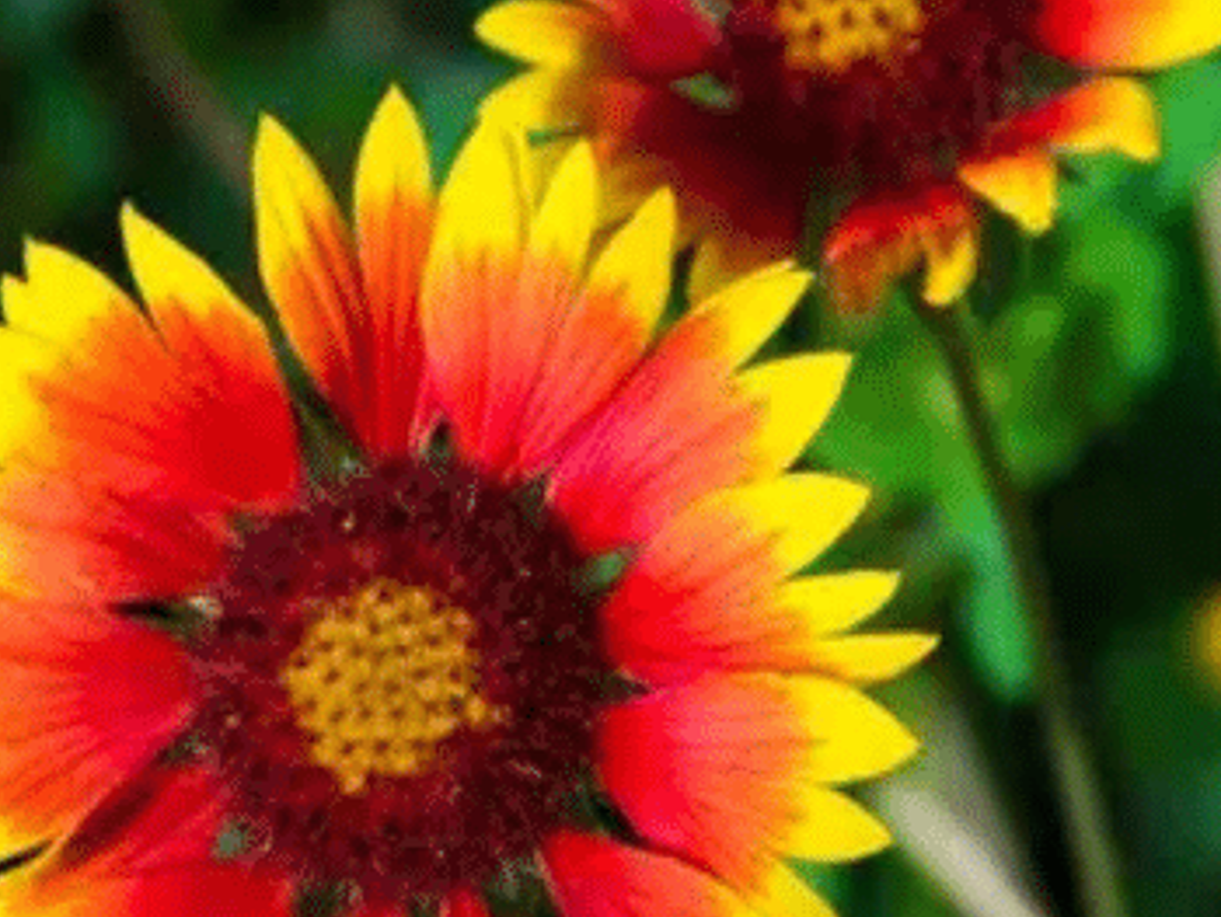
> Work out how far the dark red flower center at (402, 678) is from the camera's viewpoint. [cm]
36.7cm
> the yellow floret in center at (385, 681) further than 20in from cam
no
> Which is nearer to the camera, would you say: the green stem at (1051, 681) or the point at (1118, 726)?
the green stem at (1051, 681)
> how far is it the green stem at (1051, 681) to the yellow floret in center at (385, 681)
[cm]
4.6cm
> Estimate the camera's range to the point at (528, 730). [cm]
35.9cm
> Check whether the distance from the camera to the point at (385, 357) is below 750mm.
yes
